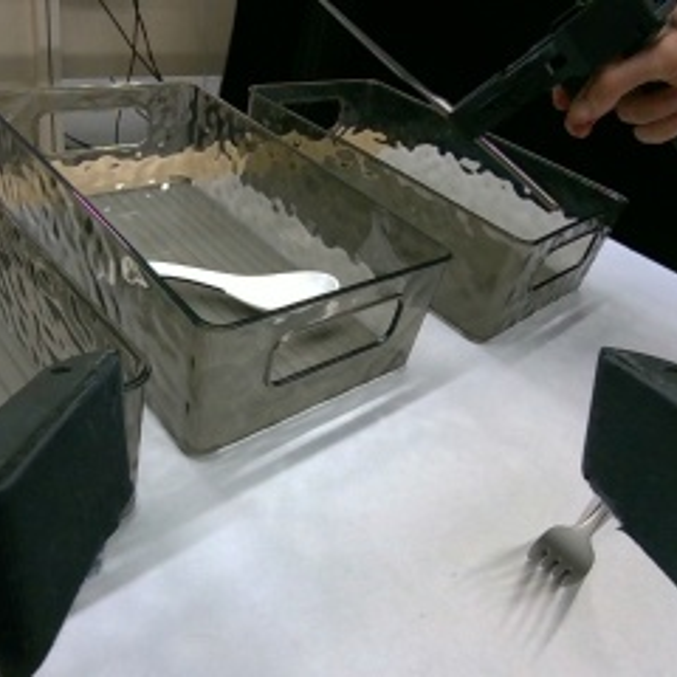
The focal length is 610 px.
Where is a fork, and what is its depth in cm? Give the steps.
Position in the image: (562, 554)
Endpoints: (560, 525), (594, 559)
Apparent span = sqrt((594 - 560)^2 + (559 - 525)^2) = 48 px
Real span ≈ 2.1 cm
Depth = focal length * real span / apparent span = 610 * 2.1 / 48 = 26.7 cm
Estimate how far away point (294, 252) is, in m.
0.418
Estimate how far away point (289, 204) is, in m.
0.408
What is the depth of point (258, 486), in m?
0.272
